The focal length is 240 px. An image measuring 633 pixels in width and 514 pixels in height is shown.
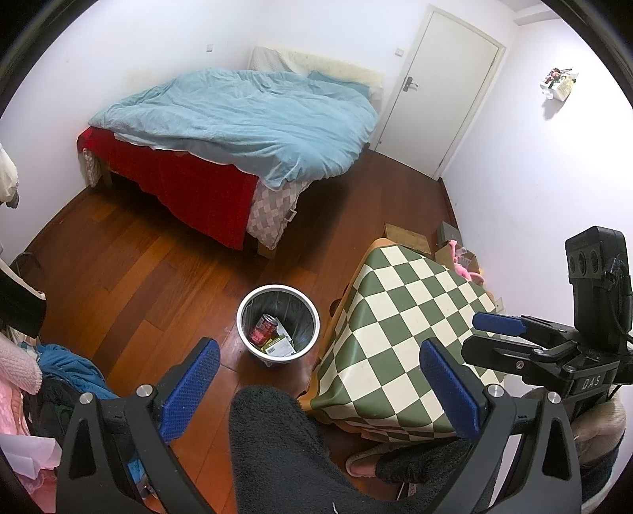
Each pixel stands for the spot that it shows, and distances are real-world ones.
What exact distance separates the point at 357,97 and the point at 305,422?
94.26 inches

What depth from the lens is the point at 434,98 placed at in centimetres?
190.3

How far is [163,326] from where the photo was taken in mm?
808

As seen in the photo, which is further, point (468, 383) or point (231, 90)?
point (231, 90)

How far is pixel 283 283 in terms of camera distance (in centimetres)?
110.8

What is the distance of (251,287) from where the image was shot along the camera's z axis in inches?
41.32

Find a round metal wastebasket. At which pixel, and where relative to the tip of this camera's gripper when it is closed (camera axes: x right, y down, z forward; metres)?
[277, 322], offset (-0.150, 0.167, 0.732)

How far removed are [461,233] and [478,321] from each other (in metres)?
1.892

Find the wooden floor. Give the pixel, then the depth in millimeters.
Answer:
(130, 276), 879 millimeters

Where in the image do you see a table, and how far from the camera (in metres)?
(415, 328), 0.603 metres

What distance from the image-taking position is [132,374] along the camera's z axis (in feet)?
2.116

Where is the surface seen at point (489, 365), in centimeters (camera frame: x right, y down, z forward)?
(9.5, 5.4, 10.2)

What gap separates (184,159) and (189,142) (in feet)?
0.286

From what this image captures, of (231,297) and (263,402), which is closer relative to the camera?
(263,402)

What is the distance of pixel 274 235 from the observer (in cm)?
94.1

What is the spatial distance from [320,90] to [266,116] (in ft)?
4.069

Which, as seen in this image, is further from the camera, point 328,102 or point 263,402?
point 328,102

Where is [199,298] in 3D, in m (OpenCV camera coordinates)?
(-0.507, 0.133, 0.936)

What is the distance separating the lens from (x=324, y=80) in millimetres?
1949

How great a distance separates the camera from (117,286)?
2.702 ft
